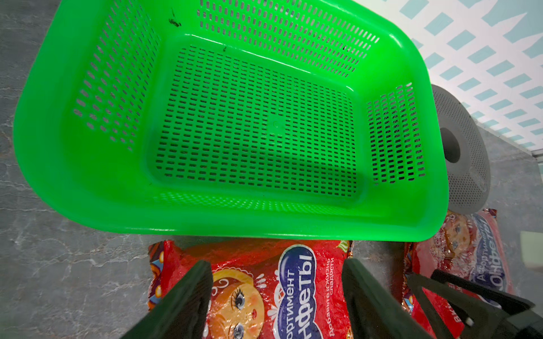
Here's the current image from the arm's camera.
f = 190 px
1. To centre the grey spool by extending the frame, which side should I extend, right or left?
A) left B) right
B) right
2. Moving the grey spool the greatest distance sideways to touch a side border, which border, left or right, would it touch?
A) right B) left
B) left
